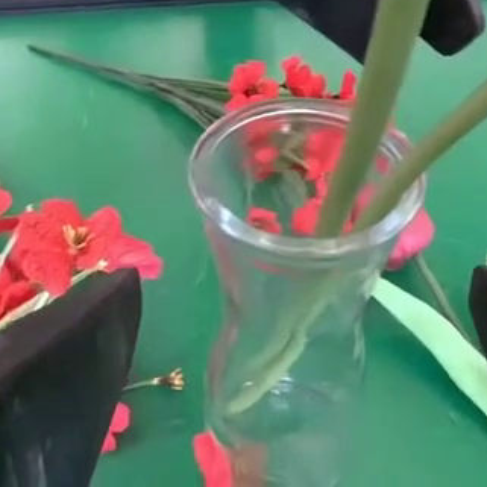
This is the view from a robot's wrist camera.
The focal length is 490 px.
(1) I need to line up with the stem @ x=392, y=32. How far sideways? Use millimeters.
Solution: Right 7 millimetres.
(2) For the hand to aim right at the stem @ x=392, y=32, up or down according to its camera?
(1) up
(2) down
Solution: (1) up
